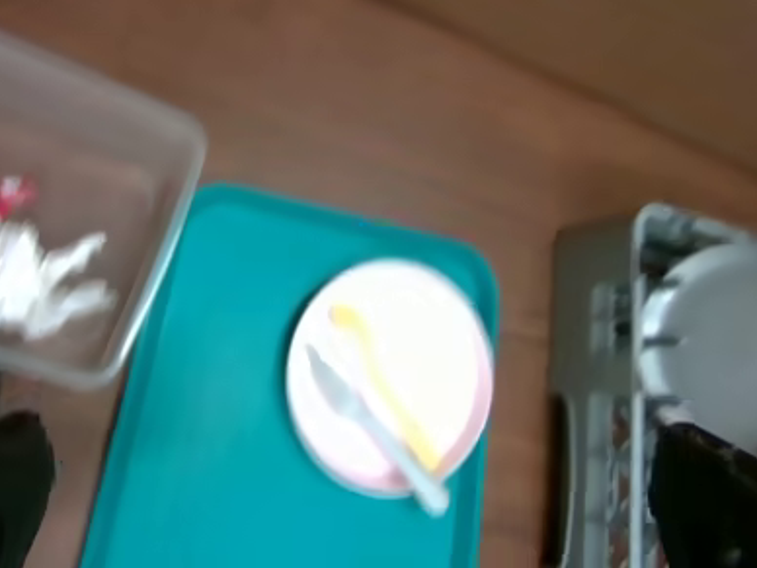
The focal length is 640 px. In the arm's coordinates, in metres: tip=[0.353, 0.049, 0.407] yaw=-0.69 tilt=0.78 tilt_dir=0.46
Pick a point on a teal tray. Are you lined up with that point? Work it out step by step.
Teal tray: at (215, 377)
Going straight down, the gripper lands at: (139, 387)
Gap right in the image ≈ 0.056 m
Gap up in the image ≈ 0.007 m
Image right, in the arm's axes = (cos(yaw), sin(yaw)) = (cos(-0.69), sin(-0.69)) = (0.771, -0.637)
Image up, in the arm's axes = (-sin(yaw), cos(yaw)) = (0.637, 0.771)
Move = gap right · image right + gap up · image up = 0.056 · (0.771, -0.637) + 0.007 · (0.637, 0.771) = (0.048, -0.030) m
Goal = tip + move = (0.353, 0.049) + (0.048, -0.030) = (0.401, 0.019) m
Distance to move = √(0.048² + (-0.030)²) = 0.057 m
Lined up (within 0.02 m)? 0.057 ≥ 0.02, so no
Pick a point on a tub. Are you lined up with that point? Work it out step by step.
Tub: at (149, 131)
Going straight down, the gripper lands at: (139, 387)
Gap right in the image ≈ -0.012 m
Gap up in the image ≈ 0.178 m
Image right, in the arm's axes = (cos(yaw), sin(yaw)) = (cos(-0.69), sin(-0.69)) = (0.771, -0.637)
Image up, in the arm's axes = (-sin(yaw), cos(yaw)) = (0.637, 0.771)
Move = gap right · image right + gap up · image up = -0.012 · (0.771, -0.637) + 0.178 · (0.637, 0.771) = (0.104, 0.145) m
Goal = tip + move = (0.353, 0.049) + (0.104, 0.145) = (0.457, 0.194) m
Distance to move = √(0.104² + 0.145²) = 0.178 m
Lined up (within 0.02 m)? 0.178 ≥ 0.02, so no
